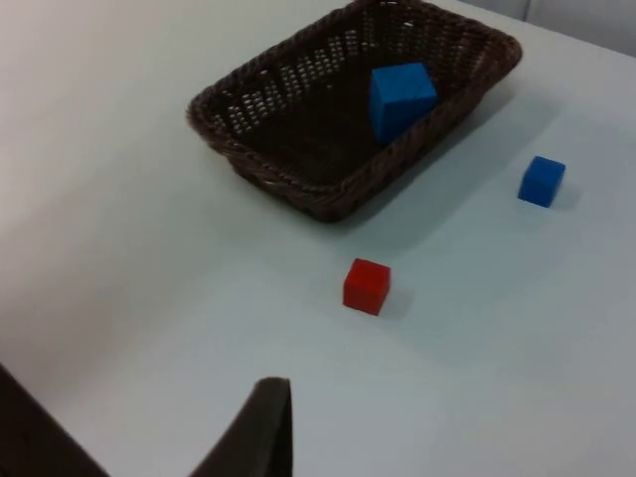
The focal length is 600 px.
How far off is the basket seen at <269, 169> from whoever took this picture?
499 mm

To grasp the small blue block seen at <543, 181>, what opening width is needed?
32 mm

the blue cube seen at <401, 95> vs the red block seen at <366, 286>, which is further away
The blue cube

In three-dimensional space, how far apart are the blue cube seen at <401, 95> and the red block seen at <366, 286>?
195 mm

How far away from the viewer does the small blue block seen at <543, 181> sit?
523 mm

